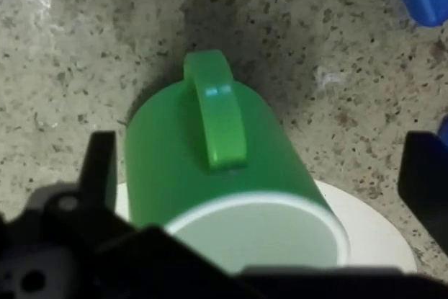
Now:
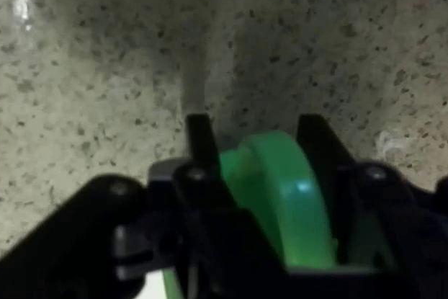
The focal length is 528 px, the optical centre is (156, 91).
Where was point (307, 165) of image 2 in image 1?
moved
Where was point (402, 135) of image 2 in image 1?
[338, 69]
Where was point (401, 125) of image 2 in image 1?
[335, 60]
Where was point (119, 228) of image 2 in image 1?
on the gripper
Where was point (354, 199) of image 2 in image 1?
on the gripper
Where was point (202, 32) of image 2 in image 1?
out of view
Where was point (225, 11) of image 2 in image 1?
out of view
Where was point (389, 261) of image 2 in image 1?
on the gripper
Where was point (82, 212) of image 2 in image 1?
on the gripper
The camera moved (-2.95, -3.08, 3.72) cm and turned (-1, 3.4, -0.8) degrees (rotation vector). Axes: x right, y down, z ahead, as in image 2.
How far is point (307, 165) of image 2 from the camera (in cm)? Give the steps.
In image 1: it moved, so can't triangulate
Estimated depth ≈ 14.3 cm
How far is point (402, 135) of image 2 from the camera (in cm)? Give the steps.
In image 1: (338, 69)
Lens distortion: small
Corrected for the turn = (338, 69) rotated by (1, -3.4, 0.8) degrees = (304, 63)
Parallax in x = 304 − 402 = -98 px
Pixels from centre = 304 − 156 = 148 px
Depth = (focal length × move right − pixels from centre × move ahead) / parallax = (528 × (-2.95) − 148 × 3.72) / (-98) = (-1557.6 − 550.56) / (-98) = -2108.16 / (-98) = 21.5 cm
